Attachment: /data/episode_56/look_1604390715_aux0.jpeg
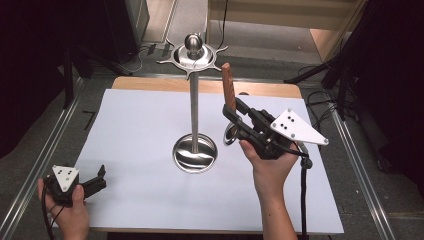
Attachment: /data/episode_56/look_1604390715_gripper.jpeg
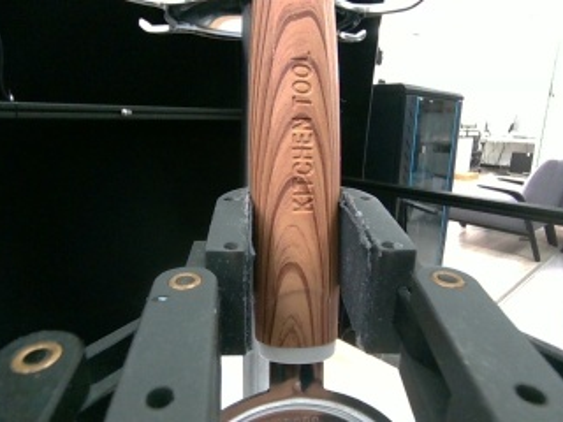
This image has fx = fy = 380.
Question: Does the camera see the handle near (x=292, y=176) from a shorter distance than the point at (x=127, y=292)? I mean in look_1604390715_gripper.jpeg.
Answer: yes

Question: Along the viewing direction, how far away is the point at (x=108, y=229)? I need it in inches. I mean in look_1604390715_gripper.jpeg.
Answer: Somewhere near 44.8 in.

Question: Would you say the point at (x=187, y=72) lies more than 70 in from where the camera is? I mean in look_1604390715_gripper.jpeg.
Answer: no

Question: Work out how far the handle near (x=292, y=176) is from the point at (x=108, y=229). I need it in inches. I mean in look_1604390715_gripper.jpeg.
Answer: My estimate is 46.1 in.

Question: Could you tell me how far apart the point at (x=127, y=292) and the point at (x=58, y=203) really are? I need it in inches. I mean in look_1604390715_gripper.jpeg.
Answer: The distance is about 14.3 in.

